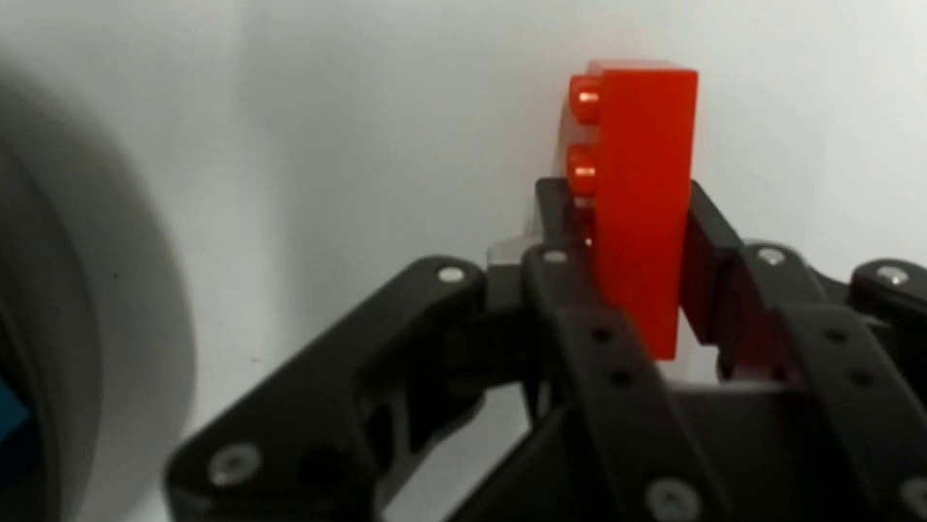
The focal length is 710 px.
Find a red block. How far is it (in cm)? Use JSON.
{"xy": [646, 196], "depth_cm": 14.8}
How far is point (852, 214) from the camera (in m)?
0.187
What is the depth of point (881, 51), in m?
0.176
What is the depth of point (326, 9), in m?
0.165
